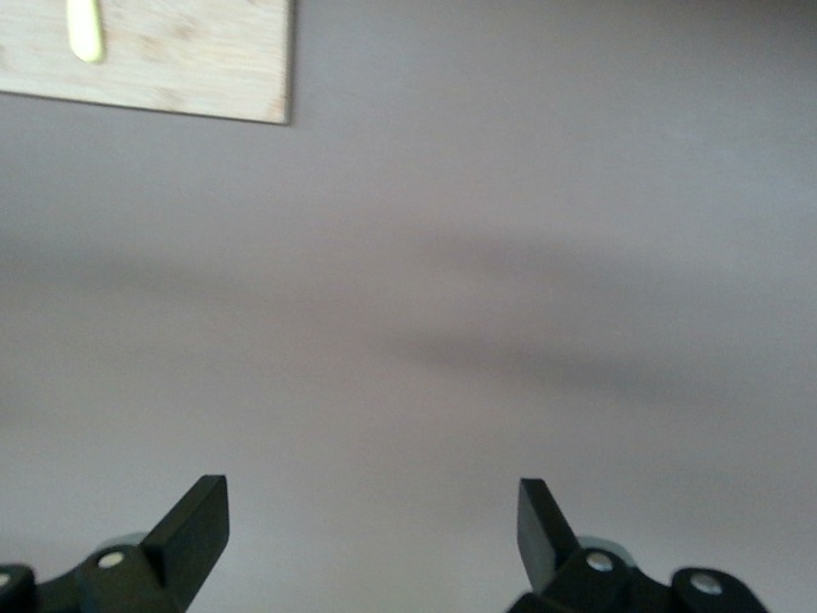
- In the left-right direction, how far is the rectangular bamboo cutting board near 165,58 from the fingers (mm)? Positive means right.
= -193
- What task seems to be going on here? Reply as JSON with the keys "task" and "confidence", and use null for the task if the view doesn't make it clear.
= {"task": null, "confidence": "low"}
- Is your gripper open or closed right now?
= Open, with the fingers apart.
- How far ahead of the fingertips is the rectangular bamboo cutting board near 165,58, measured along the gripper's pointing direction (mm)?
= 277
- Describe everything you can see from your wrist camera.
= Most of the view is a plain greyish surface with some soft, blurry shadows across it. A corner of a light wood-look board shows at the top left, with the rounded end of a pale yellow-green object on it. The two black fingers of my gripper come in at the bottom left and bottom right, with nothing between them.
